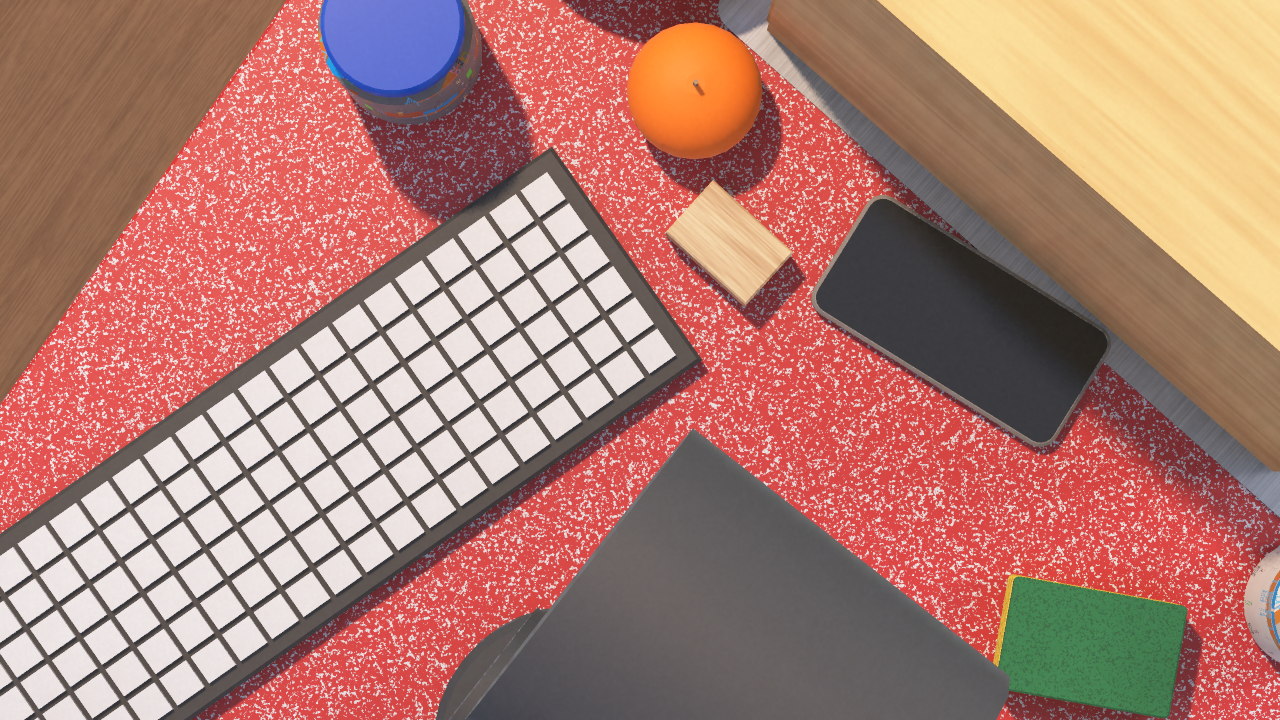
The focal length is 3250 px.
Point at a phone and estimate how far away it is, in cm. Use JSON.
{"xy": [961, 320], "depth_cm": 161.6}
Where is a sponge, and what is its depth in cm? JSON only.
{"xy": [1090, 645], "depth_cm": 159.1}
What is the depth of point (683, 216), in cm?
160.2
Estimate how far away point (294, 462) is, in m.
1.607
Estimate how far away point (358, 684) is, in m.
1.621
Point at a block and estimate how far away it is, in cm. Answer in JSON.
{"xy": [728, 243], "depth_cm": 160.1}
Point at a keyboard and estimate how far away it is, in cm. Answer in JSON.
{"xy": [332, 459], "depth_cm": 161.0}
